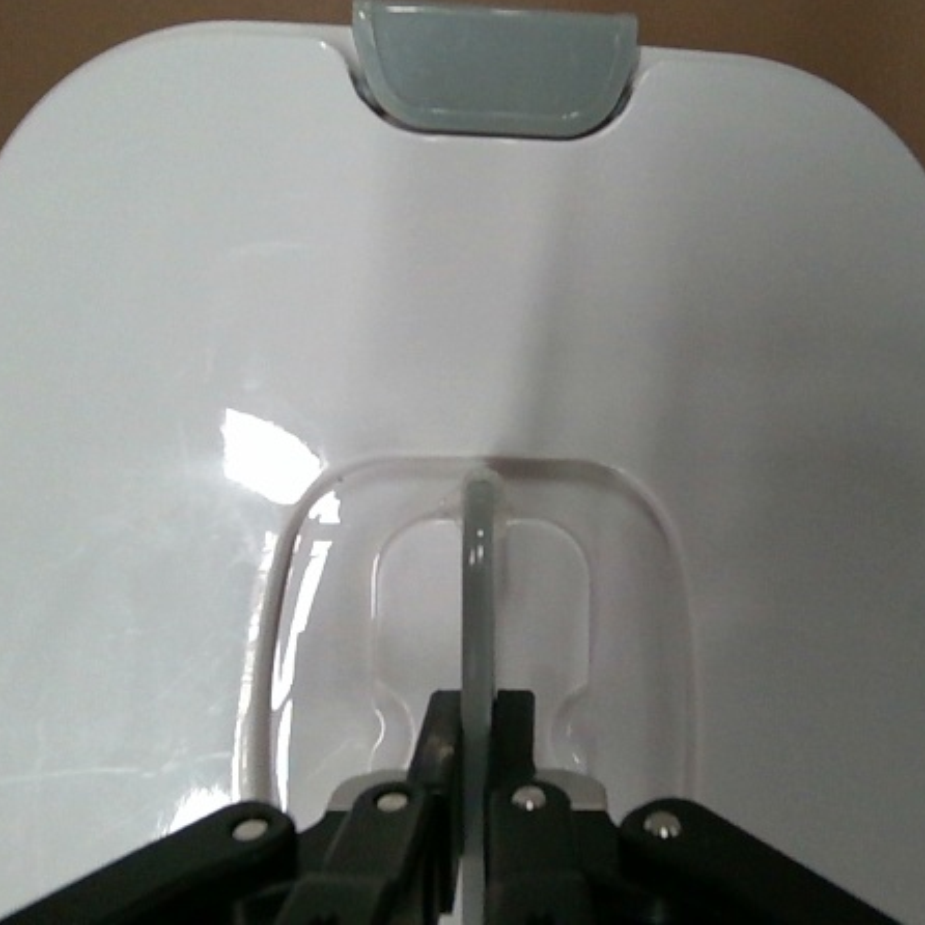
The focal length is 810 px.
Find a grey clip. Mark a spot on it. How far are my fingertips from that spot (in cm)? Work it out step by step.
Where the fingertips would meet: at (478, 740), depth ≈ 16.4 cm
Grey clip: at (451, 69), depth ≈ 19.6 cm
Forward = object depth - fingertip depth = 19.6 - 16.4 = 3.2 cm
Right of the fingertips ≈ -0.9 cm
Down from the fingertips ≈ -15.2 cm
Distance = sqrt(forward^2 + right^2 + down^2) = sqrt(3.2^2 + (-0.9)^2 + (-15.2)^2) = 15.6 cm
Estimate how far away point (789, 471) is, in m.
0.205
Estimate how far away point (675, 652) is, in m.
0.198
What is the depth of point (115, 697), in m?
0.181
